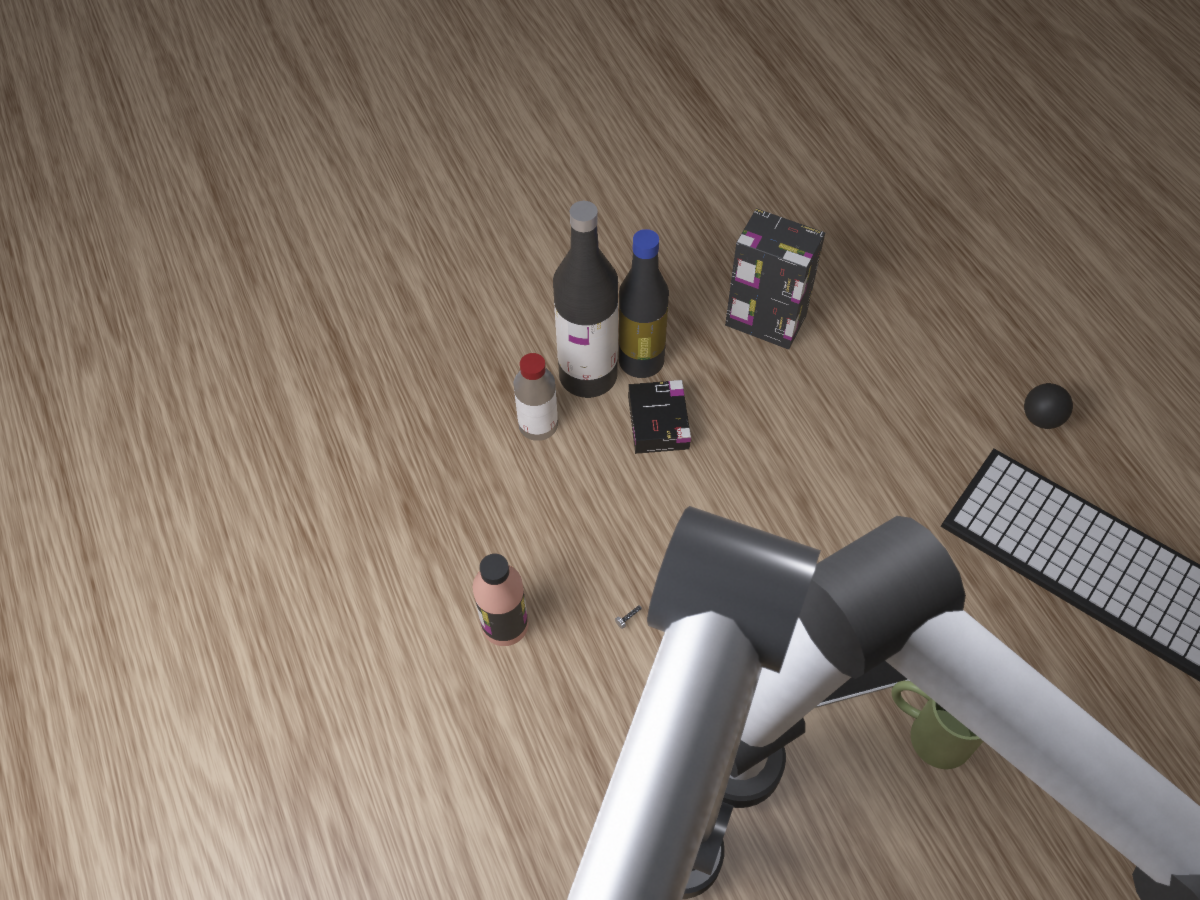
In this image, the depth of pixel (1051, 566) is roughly 1.34 m.
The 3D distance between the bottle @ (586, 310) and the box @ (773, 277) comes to 0.25 m.
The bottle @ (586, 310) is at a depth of 1.34 m.
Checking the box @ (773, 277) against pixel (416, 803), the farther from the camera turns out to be the box @ (773, 277).
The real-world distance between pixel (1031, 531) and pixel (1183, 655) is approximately 0.21 m.
